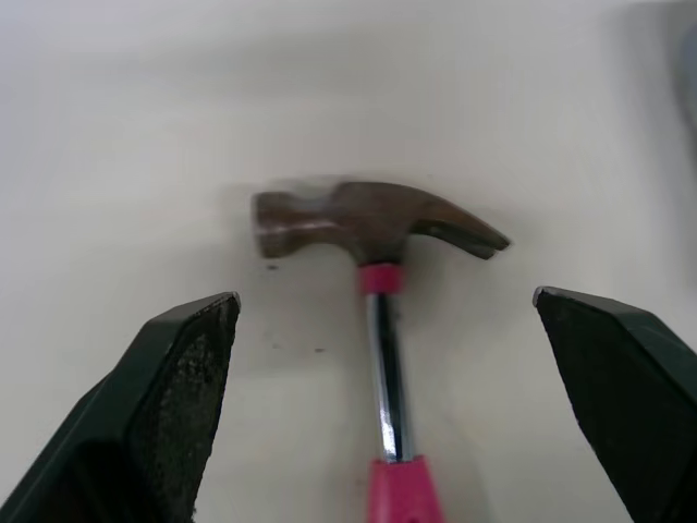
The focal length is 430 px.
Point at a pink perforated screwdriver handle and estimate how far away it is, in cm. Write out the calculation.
Position in the image: (403, 495)
Endpoints: (370, 489), (435, 489)
Size in pixels = 435 - 370 = 65 px
Actual size ~ 1.7 cm
Distance from the camera = focal length * actual size / size in pixels = 430 * 1.7 / 65 = 11.2 cm
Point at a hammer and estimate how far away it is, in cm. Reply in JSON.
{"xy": [368, 218], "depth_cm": 11.5}
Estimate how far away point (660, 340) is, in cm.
6.7
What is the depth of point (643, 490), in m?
0.066
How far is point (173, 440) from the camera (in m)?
0.065
